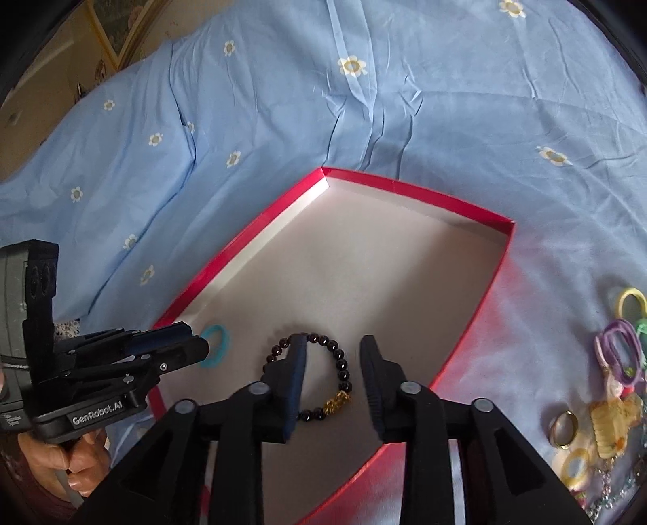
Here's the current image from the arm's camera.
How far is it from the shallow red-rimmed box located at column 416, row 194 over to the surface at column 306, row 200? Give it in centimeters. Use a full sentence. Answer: The Euclidean distance from the shallow red-rimmed box located at column 416, row 194 to the surface at column 306, row 200 measures 12.3cm.
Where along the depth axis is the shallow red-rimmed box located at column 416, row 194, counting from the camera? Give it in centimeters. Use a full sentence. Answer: The range from the camera to the shallow red-rimmed box located at column 416, row 194 is 20.0cm.
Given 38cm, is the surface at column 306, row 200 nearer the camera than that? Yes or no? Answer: yes
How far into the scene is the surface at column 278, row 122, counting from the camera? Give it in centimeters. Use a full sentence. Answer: In this image, the depth of the surface at column 278, row 122 is roughly 41.1cm.
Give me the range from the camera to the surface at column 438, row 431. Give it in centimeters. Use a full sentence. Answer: Seen from the camera, the surface at column 438, row 431 lies at a depth of 5.4cm.
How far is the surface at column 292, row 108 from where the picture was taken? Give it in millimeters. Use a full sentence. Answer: From where the picture was taken, the surface at column 292, row 108 is about 384mm away.
